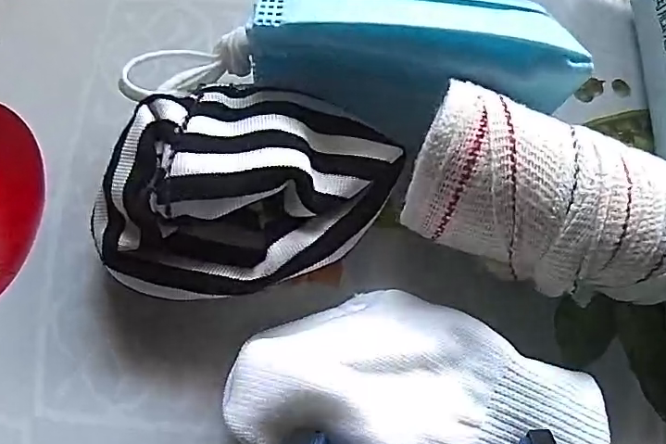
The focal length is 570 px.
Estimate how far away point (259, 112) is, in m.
0.12
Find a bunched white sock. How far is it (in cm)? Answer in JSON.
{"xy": [413, 403], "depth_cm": 12.0}
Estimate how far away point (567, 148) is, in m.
0.12
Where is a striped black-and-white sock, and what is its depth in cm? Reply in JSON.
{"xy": [237, 199], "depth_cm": 11.7}
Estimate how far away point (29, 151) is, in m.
0.13
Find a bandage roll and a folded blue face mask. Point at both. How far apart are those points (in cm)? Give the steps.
Bandage roll: pixel (561, 209), depth ≈ 12.1 cm
Folded blue face mask: pixel (413, 37), depth ≈ 12.3 cm
Difference across the image ≈ 5.2 cm
Depth difference = 12.3 − 12.1 = 0.2 cm
Straight-line distance = √(difference across the image² + depth difference²) = √(5.2² + 0.2²) = 5.2 cm
